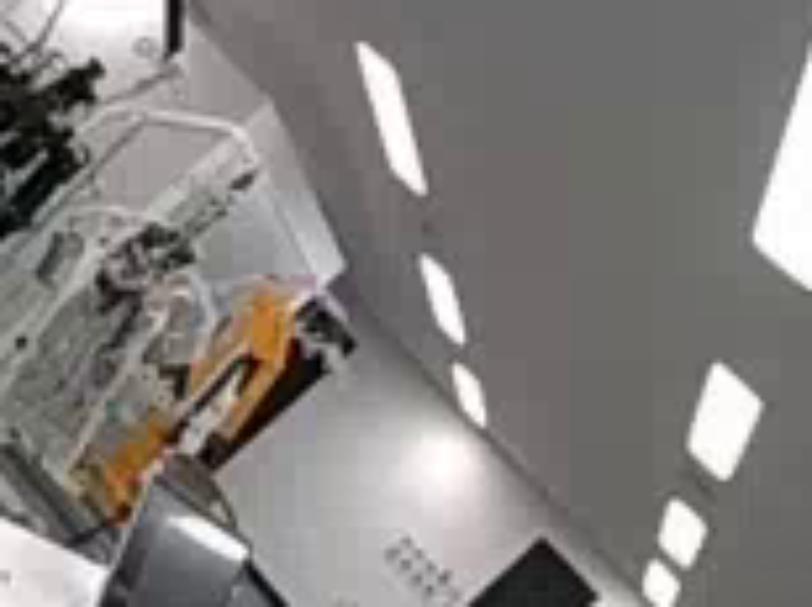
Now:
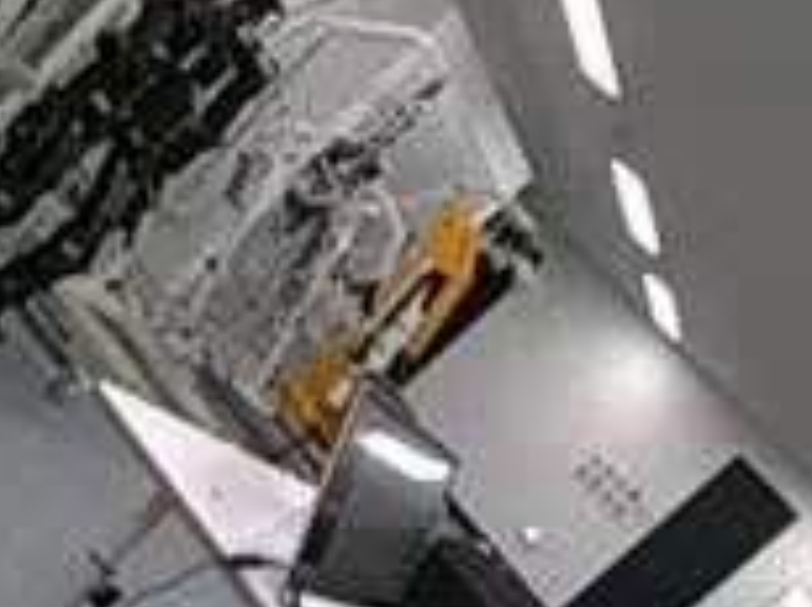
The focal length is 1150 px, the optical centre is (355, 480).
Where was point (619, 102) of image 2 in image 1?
[426, 201]
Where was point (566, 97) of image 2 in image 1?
[377, 194]
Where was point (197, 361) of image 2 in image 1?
[3, 440]
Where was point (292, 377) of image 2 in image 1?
[103, 457]
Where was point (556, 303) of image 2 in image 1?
[366, 388]
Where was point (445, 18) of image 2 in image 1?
[258, 113]
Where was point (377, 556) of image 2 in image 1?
out of view
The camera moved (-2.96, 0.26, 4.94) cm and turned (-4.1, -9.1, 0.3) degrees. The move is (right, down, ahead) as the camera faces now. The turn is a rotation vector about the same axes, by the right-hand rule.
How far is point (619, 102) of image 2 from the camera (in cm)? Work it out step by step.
Match in image 1: (426, 201)
Lens distortion: small
With the camera's turn undone = (426, 201) rotated by (4.1, 9.1, -0.3) degrees = (614, 104)
Parallax in x = 614 - 619 = -5 px, too small to triangulate
Depth by eye ≈ 608.9 cm
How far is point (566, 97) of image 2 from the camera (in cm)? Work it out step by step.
Match in image 1: (377, 194)
Lens distortion: small
With the camera's turn undone = (377, 194) rotated by (4.1, 9.1, -0.3) degrees = (563, 99)
Parallax in x = 563 - 566 = -3 px, too small to triangulate
Depth by eye ≈ 676.1 cm
